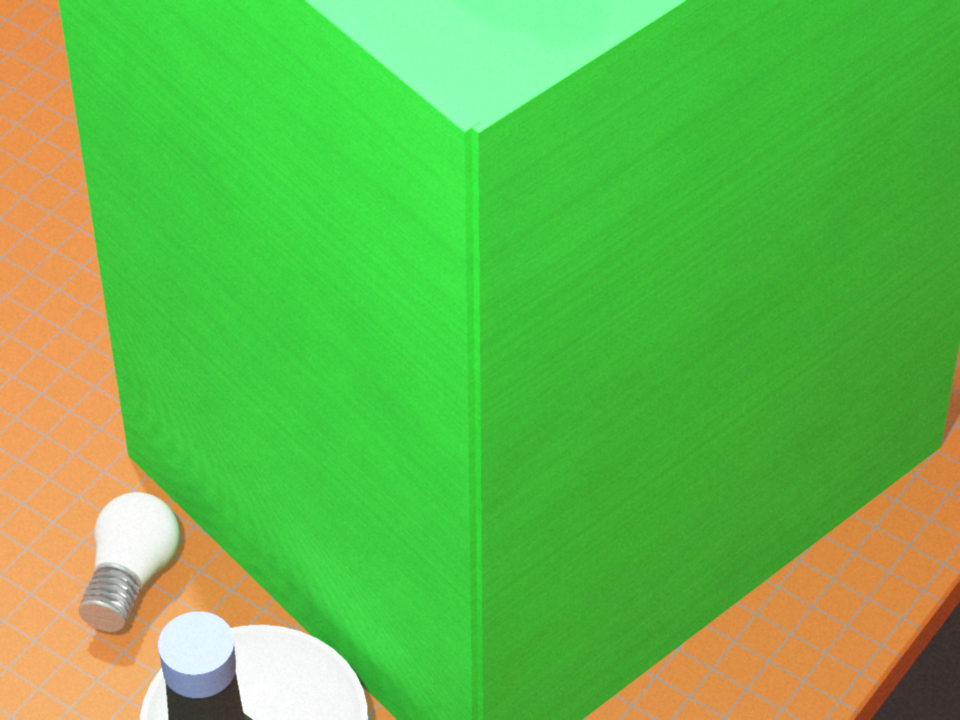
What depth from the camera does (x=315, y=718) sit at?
1546 millimetres

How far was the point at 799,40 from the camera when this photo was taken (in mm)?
1283

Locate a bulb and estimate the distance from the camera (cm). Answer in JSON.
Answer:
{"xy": [127, 556], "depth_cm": 157.3}

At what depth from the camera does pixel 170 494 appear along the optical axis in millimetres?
1639

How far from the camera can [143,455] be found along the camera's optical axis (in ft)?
5.380

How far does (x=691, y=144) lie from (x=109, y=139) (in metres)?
0.310

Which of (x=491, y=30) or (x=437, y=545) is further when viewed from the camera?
(x=437, y=545)

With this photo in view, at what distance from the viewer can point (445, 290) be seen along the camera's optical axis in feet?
4.077

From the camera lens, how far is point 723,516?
1520 mm

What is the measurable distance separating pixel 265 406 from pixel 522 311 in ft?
0.787

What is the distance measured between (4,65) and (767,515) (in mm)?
582

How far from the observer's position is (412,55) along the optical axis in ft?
3.882

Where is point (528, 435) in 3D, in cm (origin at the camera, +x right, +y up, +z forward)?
(2.1, -3.3, 132.9)

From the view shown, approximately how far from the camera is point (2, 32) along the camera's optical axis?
186.7 centimetres

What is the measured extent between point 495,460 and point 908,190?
0.259m

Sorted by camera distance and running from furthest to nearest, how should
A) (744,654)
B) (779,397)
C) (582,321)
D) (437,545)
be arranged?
(744,654) > (779,397) > (437,545) > (582,321)

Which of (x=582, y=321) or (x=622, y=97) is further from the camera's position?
(x=582, y=321)

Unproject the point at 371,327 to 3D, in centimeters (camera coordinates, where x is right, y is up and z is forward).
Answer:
(-4.7, 1.4, 131.9)
